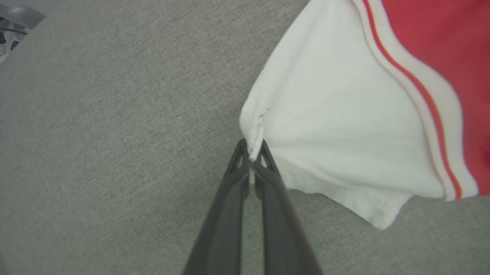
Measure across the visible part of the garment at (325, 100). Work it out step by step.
Real size: about 14.1 cm
Endpoints: (293, 23), (379, 228)
Size in the image = sqrt((379 - 293)^2 + (228 - 23)^2) = 222 px
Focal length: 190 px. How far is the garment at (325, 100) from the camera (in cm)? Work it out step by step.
Depth = focal length * real size / size in the image = 190 * 14.1 / 222 = 12.1 cm
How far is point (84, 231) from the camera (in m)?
0.14
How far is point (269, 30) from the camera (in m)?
0.12
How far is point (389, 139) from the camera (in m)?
0.12
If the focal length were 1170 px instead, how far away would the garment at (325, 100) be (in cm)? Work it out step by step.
Depth = focal length * real size / size in the image = 1170 * 14.1 / 222 = 74.3 cm
